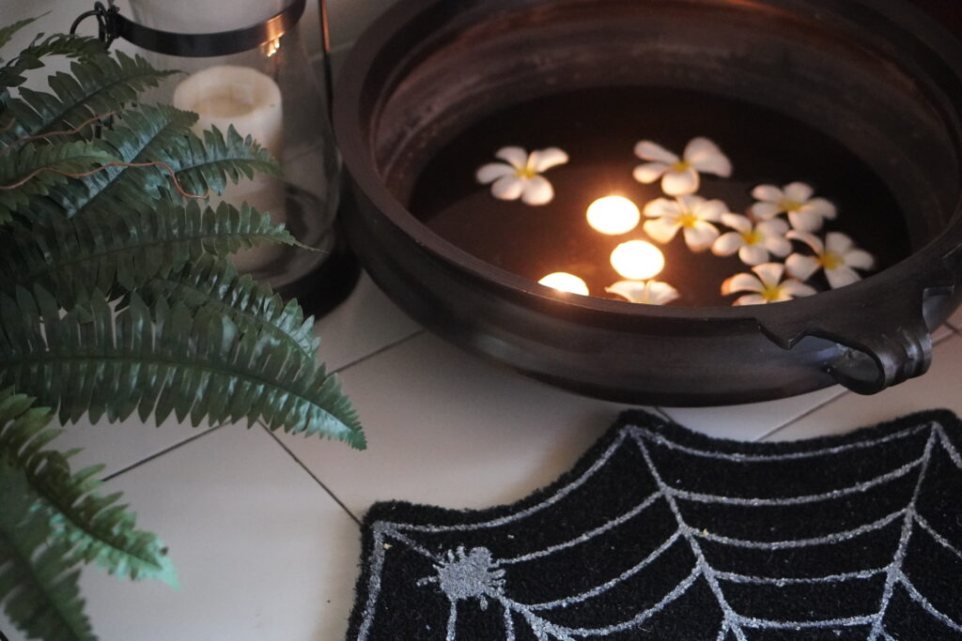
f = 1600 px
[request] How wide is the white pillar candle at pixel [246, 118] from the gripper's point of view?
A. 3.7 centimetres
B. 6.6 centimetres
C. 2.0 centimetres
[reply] B.
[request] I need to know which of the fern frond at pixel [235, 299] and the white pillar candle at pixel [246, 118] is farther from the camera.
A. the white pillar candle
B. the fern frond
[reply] A.
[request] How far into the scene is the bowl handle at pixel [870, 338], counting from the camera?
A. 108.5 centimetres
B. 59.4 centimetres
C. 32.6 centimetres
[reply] A.
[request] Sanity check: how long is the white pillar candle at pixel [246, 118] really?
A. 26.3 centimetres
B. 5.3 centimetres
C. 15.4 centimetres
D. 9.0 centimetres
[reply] C.
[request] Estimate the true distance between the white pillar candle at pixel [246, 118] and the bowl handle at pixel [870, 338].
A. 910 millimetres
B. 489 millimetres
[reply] B.
